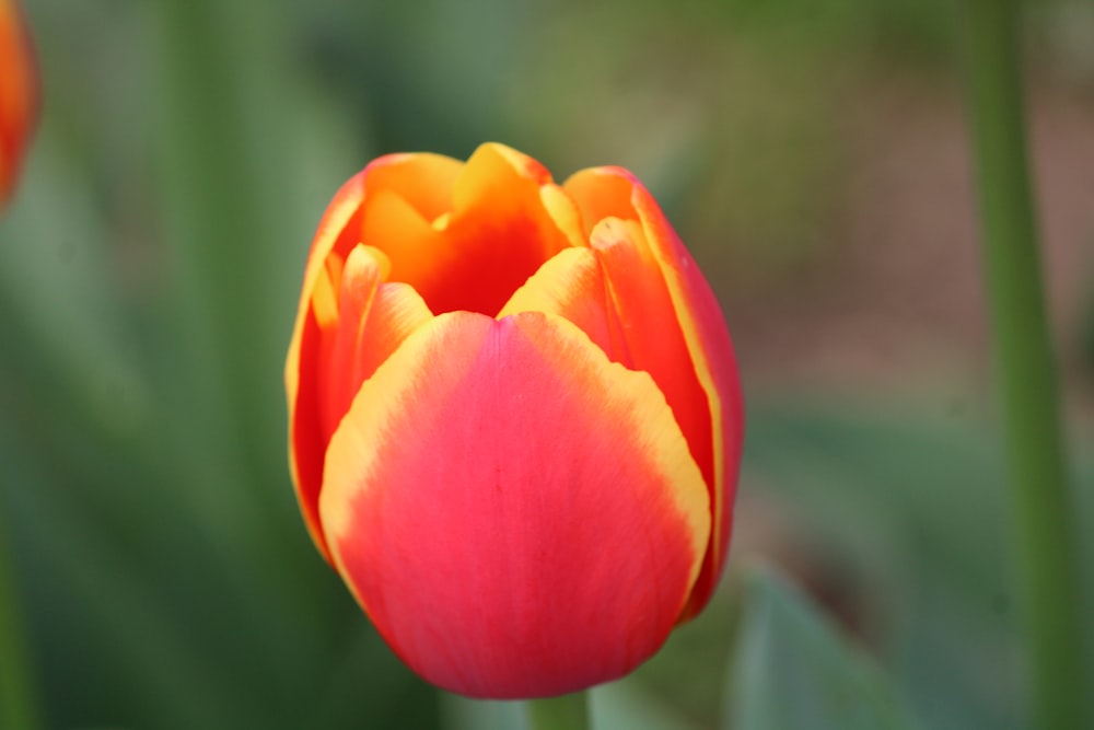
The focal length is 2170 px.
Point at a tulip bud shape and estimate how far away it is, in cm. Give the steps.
Position in the image: (513, 420)
Endpoints: (447, 158), (574, 687)
Span in the image = √((574 - 447)² + (687 - 158)²) = 544 px
True span ≈ 6.0 cm
Distance from the camera = focal length · true span / span in the image = 2170 · 6.0 / 544 = 23.9 cm
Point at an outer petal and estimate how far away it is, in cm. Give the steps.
Position in the image: (698, 342)
Endpoints: (626, 171), (705, 604)
Span in the image = √((705 - 626)² + (604 - 171)²) = 440 px
True span ≈ 4.9 cm
Distance from the camera = focal length · true span / span in the image = 2170 · 4.9 / 440 = 24.2 cm
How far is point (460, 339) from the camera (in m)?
0.231
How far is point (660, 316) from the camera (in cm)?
24.3
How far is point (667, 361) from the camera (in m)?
0.244
